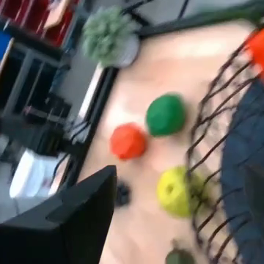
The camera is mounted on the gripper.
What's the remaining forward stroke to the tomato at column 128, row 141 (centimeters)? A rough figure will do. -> Roughly 34 cm
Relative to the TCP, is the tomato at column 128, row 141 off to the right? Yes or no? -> No
